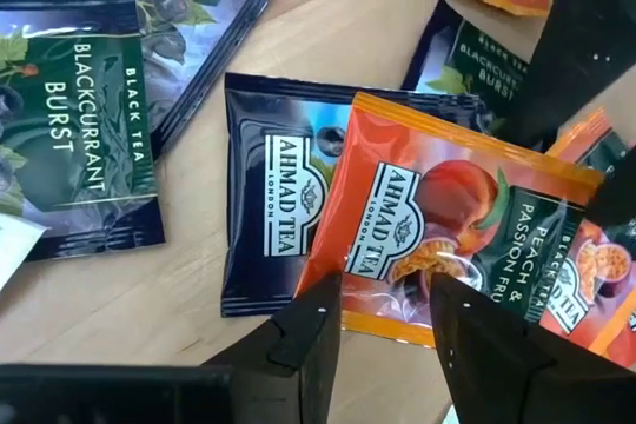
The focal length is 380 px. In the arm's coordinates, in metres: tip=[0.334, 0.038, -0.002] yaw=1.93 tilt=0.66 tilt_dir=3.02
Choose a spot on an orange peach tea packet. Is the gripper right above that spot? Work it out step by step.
Orange peach tea packet: at (621, 257)
Where the gripper would land: (381, 282)
Gap right in the image ≈ 0.091 m
Gap up in the image ≈ 0.010 m
Image right, in the arm's axes = (cos(yaw), sin(yaw)) = (cos(1.93), sin(1.93)) = (-0.352, 0.936)
Image up, in the arm's axes = (-sin(yaw), cos(yaw)) = (-0.936, -0.352)
Move = gap right · image right + gap up · image up = 0.091 · (-0.352, 0.936) + 0.010 · (-0.936, -0.352) = (-0.041, 0.082) m
New position = tip + move = (0.334, 0.038) + (-0.041, 0.082) = (0.293, 0.120) m
Length of the move = √((-0.041)² + 0.082²) = 0.092 m
Lined up (within 0.02 m)? 0.092 ≥ 0.02, so no
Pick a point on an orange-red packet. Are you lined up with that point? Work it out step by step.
Orange-red packet: at (454, 204)
Where the gripper would land: (381, 282)
Gap right in the image ≈ 0.015 m
Gap up in the image ≈ 0.020 m
Image right, in the arm's axes = (cos(yaw), sin(yaw)) = (cos(1.93), sin(1.93)) = (-0.352, 0.936)
Image up, in the arm's axes = (-sin(yaw), cos(yaw)) = (-0.936, -0.352)
Move = gap right · image right + gap up · image up = 0.015 · (-0.352, 0.936) + 0.020 · (-0.936, -0.352) = (-0.024, 0.007) m
New position = tip + move = (0.334, 0.038) + (-0.024, 0.007) = (0.310, 0.045) m
Length of the move = √((-0.024)² + 0.007²) = 0.025 m
Lined up (within 0.02 m)? 0.025 ≥ 0.02, so no
